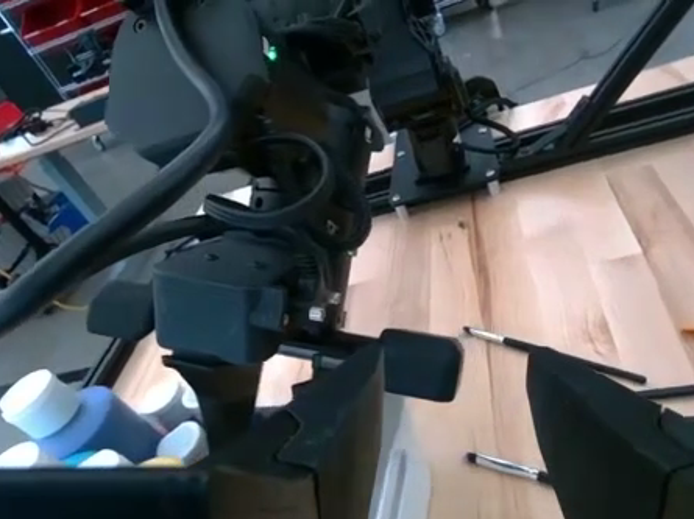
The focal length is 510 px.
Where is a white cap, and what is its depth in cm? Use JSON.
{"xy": [39, 402], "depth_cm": 20.3}
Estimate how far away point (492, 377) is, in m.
0.371
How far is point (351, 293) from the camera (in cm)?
50.0
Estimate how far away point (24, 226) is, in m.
2.527
